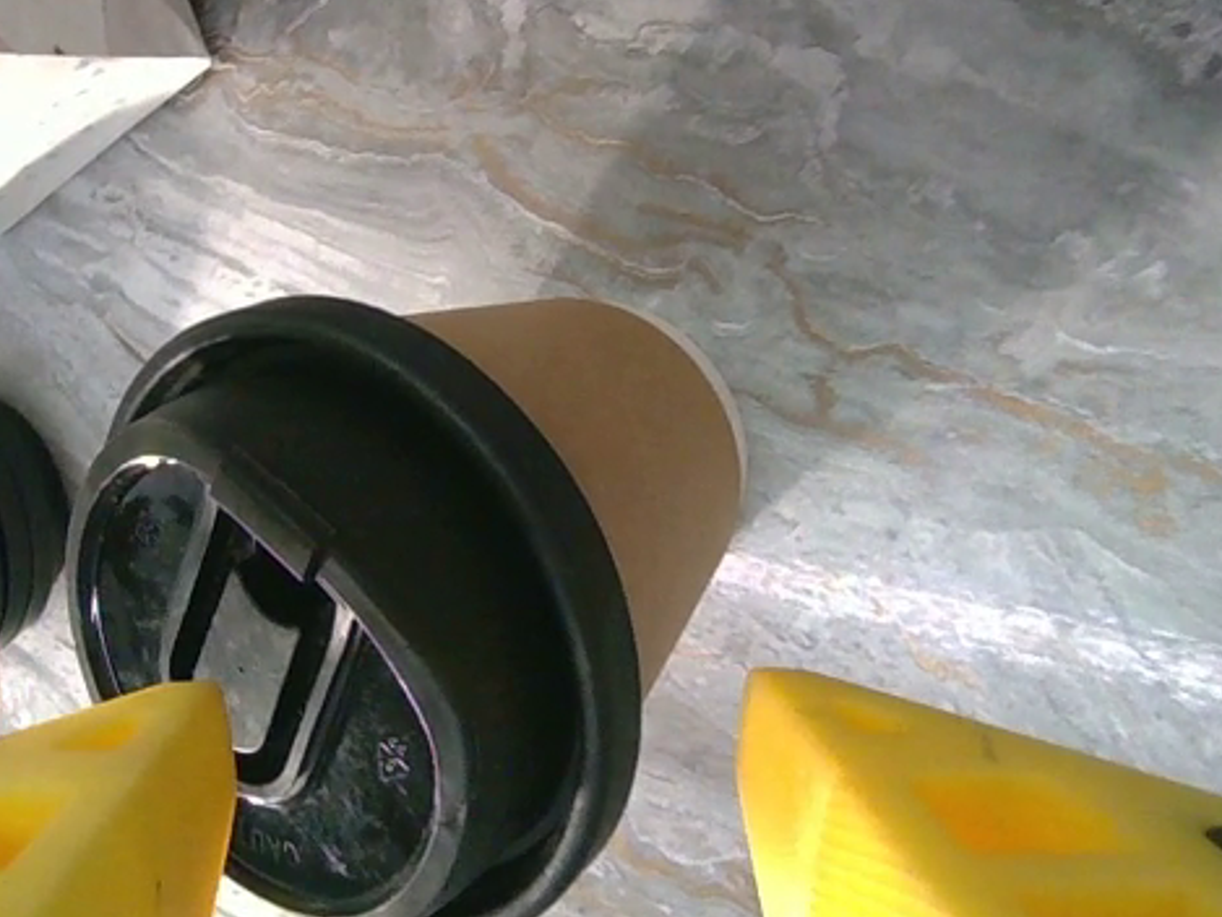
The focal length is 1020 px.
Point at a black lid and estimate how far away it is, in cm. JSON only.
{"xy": [319, 488], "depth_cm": 11.0}
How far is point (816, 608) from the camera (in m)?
0.195
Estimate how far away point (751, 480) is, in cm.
19.7
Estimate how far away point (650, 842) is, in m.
0.227
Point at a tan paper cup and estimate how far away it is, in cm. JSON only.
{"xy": [631, 405], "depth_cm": 15.5}
